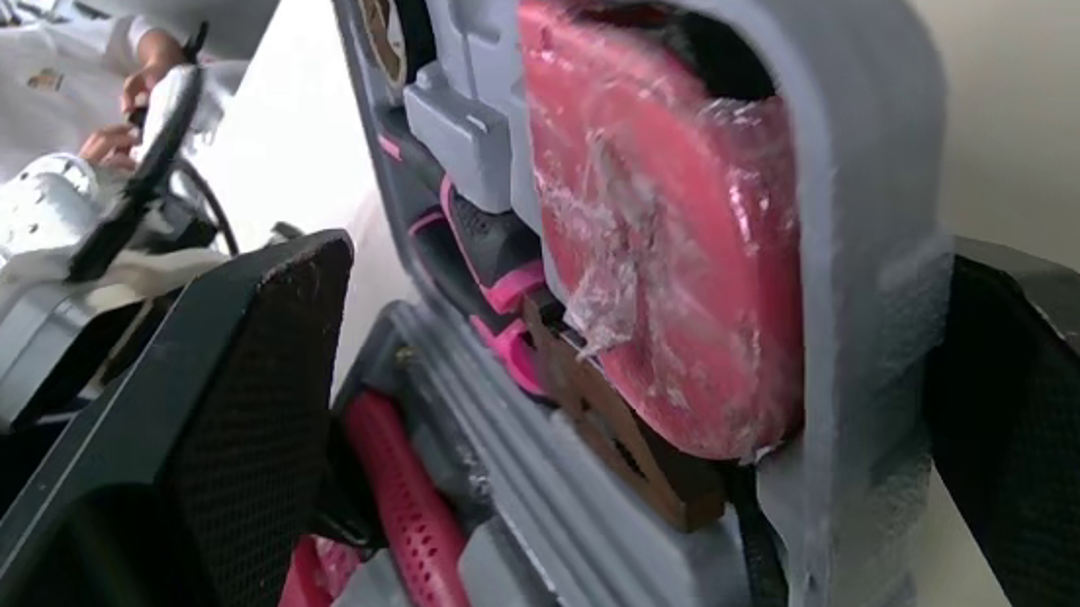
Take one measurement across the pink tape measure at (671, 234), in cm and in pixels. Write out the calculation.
Physical size: about 4.7 cm
Opposite edges: (650, 39), (696, 456)
Size in pixels = sqrt((696 - 650)^2 + (456 - 39)^2) = 420 px
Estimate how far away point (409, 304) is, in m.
0.270
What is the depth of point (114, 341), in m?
0.234
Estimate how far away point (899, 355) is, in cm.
7.4
